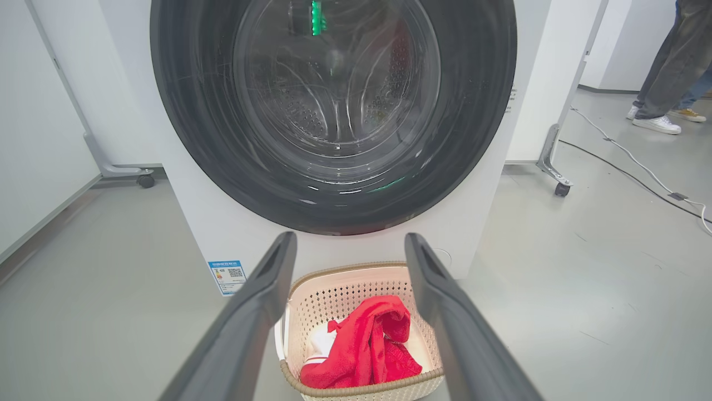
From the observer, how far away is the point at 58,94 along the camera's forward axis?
0.759 meters

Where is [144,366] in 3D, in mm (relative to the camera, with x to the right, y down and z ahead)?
(-391, 314, 492)

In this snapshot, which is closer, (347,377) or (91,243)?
(347,377)

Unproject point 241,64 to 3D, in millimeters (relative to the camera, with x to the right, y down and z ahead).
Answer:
(-159, -185, 378)

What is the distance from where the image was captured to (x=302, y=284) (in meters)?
0.491

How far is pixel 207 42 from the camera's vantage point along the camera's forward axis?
34.1 cm

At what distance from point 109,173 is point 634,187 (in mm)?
2012

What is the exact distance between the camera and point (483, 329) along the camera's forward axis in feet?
0.199

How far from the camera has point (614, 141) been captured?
151.2 cm

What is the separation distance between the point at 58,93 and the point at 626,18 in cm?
377.1

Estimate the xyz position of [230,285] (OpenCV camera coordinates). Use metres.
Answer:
(-0.269, 0.194, 0.591)

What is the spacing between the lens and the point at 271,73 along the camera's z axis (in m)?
0.405

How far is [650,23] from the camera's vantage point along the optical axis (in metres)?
2.227

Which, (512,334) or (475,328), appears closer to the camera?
(475,328)

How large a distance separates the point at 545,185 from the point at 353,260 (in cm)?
92.6

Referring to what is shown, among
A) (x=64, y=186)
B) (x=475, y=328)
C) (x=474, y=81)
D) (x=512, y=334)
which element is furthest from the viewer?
(x=64, y=186)

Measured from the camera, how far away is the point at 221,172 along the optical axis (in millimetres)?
409

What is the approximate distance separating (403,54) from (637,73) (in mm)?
3535

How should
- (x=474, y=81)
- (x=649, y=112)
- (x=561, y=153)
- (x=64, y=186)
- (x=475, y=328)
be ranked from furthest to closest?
1. (x=649, y=112)
2. (x=561, y=153)
3. (x=64, y=186)
4. (x=474, y=81)
5. (x=475, y=328)

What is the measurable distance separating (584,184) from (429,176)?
104.6cm

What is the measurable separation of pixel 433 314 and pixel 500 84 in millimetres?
378

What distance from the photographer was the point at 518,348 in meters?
0.529
